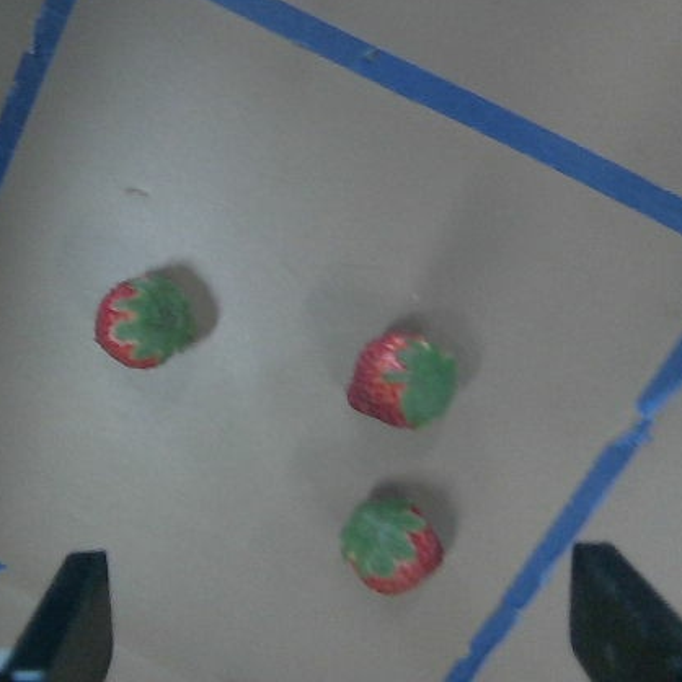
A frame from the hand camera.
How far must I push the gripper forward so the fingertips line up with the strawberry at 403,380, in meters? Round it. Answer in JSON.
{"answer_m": 0.08}
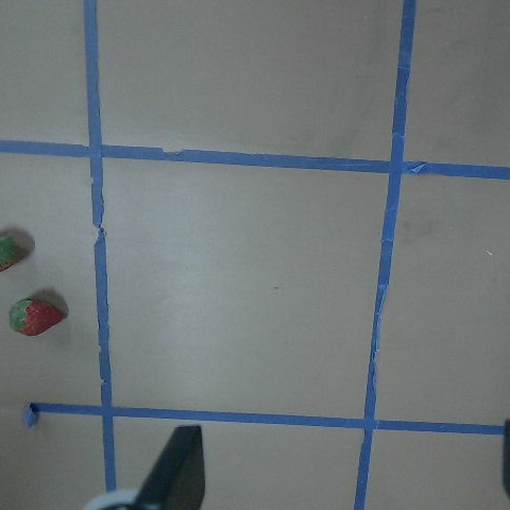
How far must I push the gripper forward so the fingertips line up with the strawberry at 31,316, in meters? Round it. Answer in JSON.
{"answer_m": 0.24}
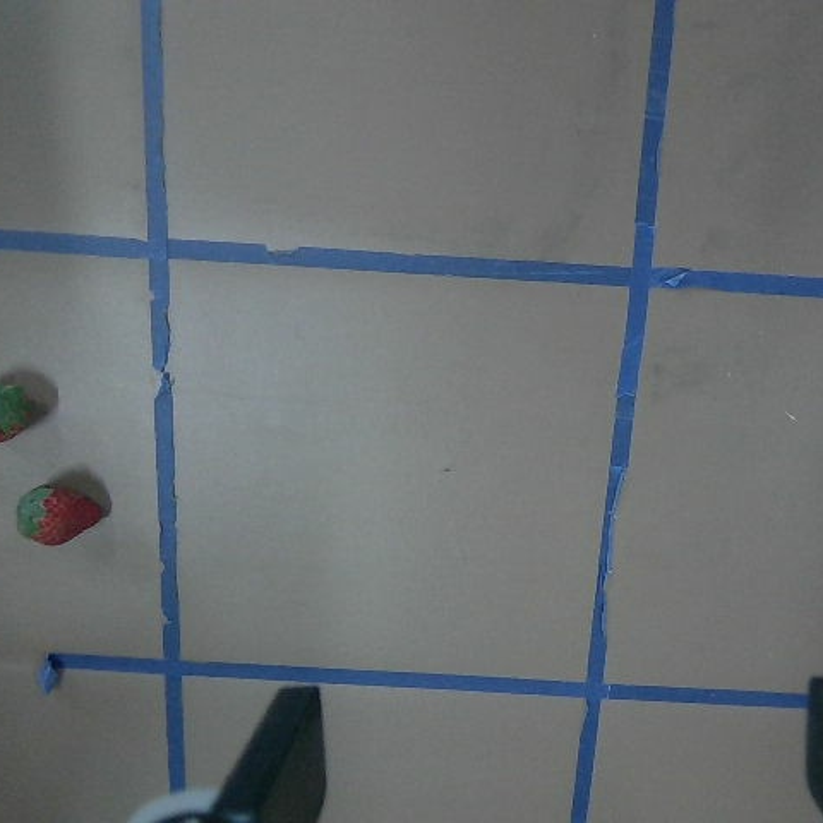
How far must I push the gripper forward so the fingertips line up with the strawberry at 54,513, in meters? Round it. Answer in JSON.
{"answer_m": 0.24}
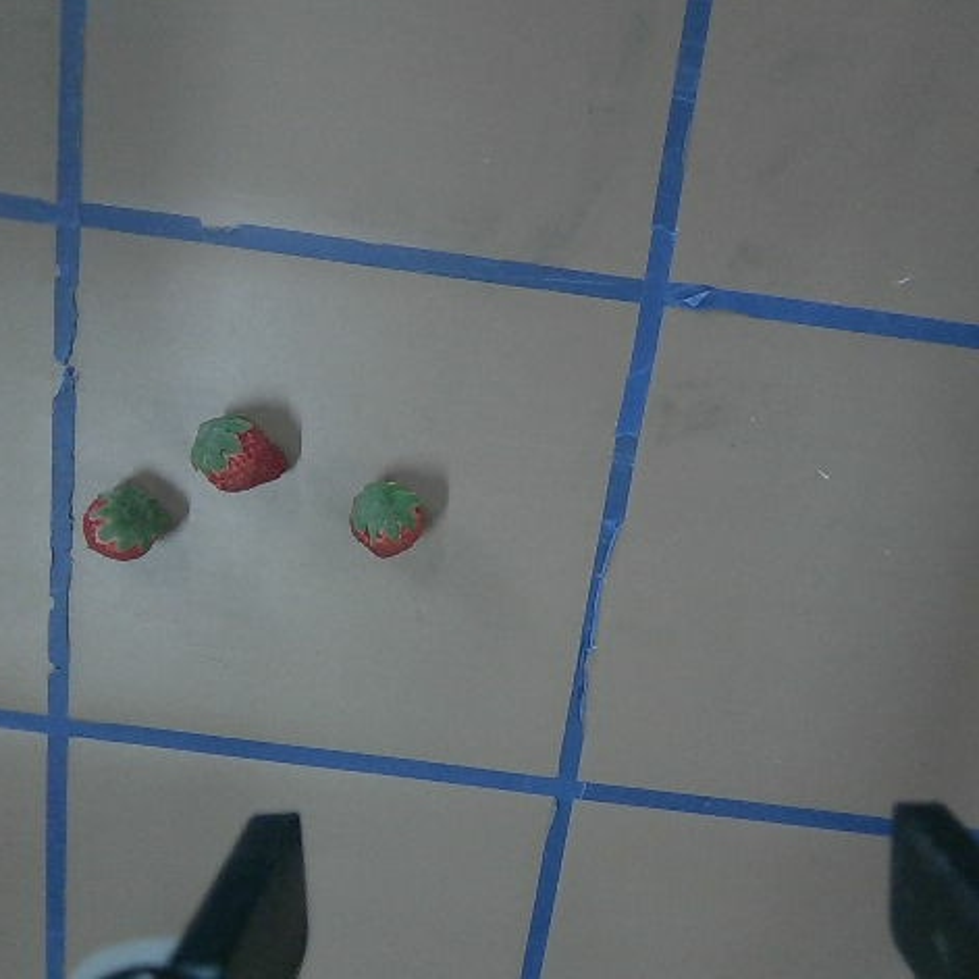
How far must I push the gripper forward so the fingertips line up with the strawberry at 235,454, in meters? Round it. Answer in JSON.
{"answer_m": 0.23}
